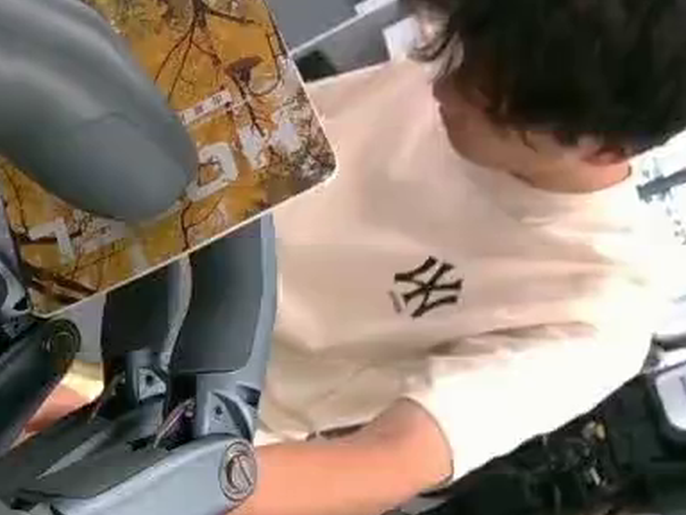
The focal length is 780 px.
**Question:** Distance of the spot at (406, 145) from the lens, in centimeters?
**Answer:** 86.6 centimeters

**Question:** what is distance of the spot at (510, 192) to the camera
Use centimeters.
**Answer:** 78.4 centimeters

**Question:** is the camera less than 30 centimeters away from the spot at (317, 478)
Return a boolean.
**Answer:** False

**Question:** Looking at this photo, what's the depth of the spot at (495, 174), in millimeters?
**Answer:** 789 millimeters

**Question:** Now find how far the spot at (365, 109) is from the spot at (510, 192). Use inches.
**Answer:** 9.0 inches

